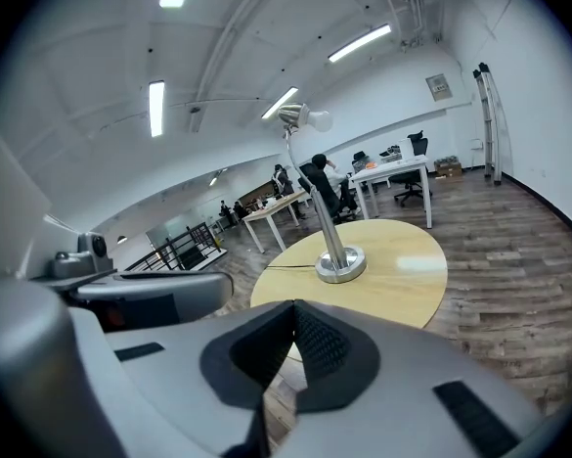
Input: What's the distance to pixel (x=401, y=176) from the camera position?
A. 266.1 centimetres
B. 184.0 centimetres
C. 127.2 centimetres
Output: B. 184.0 centimetres
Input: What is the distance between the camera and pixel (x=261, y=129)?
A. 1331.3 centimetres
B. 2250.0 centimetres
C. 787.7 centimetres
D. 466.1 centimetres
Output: D. 466.1 centimetres
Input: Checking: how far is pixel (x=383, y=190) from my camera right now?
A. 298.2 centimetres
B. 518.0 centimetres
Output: A. 298.2 centimetres
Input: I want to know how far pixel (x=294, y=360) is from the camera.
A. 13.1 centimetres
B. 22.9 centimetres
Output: B. 22.9 centimetres
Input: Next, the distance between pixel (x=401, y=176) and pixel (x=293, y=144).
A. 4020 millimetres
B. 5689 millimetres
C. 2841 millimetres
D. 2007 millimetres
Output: A. 4020 millimetres
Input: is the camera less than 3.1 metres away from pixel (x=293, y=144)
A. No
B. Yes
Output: A. No
